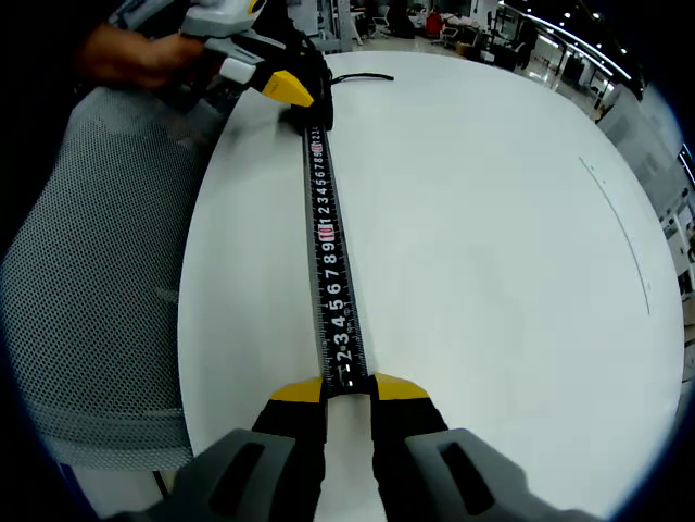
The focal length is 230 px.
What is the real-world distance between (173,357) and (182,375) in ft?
0.091

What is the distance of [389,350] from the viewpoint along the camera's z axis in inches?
5.22

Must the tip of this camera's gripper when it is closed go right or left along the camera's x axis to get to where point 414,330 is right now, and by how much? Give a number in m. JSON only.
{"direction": "right", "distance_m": 0.035}

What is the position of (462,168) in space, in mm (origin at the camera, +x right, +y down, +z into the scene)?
(108, -98, 190)

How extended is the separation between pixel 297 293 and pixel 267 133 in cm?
20.9

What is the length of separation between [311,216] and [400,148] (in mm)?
121

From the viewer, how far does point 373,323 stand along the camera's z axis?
0.140 meters

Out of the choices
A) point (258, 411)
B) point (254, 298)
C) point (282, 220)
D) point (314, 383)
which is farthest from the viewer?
point (282, 220)

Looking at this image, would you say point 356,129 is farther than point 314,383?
Yes

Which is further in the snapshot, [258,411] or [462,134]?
[462,134]

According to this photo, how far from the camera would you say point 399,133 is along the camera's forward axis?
0.703 ft

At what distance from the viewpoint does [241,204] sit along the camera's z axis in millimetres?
186

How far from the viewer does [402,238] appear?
0.532 feet

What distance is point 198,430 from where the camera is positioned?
110 mm

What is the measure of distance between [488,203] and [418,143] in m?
0.096

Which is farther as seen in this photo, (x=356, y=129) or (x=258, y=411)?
(x=356, y=129)

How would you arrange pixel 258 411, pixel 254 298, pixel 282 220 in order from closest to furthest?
1. pixel 258 411
2. pixel 254 298
3. pixel 282 220

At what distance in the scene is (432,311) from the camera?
0.140 metres

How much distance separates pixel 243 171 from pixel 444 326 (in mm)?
232

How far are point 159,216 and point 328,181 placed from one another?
0.180 m

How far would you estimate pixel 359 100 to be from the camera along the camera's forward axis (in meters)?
0.251

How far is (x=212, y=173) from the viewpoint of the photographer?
0.691 feet

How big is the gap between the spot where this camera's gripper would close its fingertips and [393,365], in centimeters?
2.2

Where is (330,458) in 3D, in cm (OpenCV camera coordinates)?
(-1.3, 11.7, 10.6)

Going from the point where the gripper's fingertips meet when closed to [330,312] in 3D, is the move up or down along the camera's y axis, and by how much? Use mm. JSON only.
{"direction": "up", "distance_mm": 37}

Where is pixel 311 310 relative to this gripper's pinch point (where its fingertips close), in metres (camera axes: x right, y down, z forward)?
(-0.030, -0.035, 0.020)

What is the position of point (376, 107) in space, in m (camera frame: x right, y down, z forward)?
(0.032, -0.208, 0.241)
